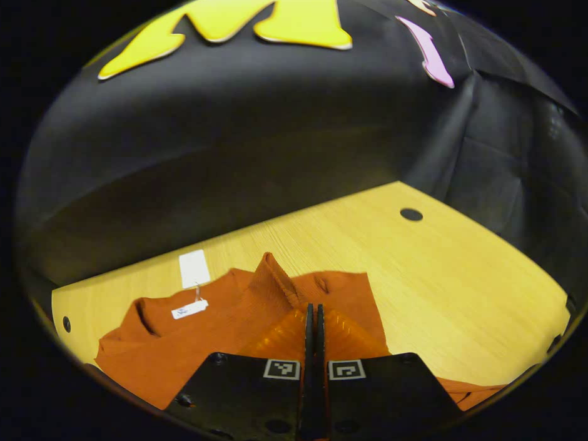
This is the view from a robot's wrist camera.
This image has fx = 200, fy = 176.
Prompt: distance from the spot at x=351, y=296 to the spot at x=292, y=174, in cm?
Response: 21.8 cm

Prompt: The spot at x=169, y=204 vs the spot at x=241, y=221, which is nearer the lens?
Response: the spot at x=169, y=204

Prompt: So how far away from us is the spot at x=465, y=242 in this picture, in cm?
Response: 28.0 cm

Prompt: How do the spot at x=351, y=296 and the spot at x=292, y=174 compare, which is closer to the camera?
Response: the spot at x=351, y=296

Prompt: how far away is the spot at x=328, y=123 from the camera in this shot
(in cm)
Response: 26.7 cm

